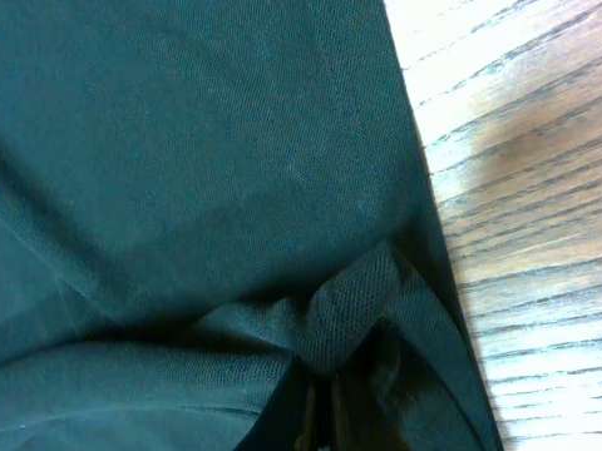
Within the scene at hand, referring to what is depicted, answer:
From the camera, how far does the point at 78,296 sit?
19.3 cm

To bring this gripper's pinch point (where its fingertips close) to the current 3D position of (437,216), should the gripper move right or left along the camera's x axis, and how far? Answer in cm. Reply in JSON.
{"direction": "right", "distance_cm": 3.8}

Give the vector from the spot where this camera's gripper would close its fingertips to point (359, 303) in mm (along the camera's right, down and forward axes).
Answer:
(11, -13, 16)

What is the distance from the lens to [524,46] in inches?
4.15

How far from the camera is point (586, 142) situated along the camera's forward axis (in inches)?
4.18

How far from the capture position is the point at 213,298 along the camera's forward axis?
167 millimetres

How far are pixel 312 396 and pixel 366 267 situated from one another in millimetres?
57

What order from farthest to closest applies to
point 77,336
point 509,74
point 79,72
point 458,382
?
point 77,336 > point 79,72 > point 458,382 > point 509,74

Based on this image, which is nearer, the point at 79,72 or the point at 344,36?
the point at 344,36

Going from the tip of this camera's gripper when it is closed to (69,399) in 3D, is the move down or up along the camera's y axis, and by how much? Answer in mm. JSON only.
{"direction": "down", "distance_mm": 49}

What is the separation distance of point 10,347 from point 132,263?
0.343 ft

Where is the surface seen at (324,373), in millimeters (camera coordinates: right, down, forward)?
(5, 30, 81)

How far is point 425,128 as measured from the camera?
120 millimetres

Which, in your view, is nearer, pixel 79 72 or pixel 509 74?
pixel 509 74

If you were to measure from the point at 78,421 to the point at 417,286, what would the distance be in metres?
0.193

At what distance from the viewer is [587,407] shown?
0.125 m

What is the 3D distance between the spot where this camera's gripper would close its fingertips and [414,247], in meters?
0.055

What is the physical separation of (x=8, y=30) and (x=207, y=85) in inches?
3.51

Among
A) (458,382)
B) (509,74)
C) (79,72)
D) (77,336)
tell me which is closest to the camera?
(509,74)

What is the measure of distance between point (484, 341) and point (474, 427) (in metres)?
0.033

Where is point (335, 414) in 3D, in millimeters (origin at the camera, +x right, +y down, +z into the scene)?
(6, 30, 64)

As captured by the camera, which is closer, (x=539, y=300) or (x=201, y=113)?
(x=539, y=300)

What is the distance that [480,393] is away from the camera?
0.134 metres

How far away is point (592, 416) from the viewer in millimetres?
125

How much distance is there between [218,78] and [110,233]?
0.276 feet

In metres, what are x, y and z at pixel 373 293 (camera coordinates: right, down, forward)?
(0.021, 0.019, 0.115)

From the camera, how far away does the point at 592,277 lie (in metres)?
0.115
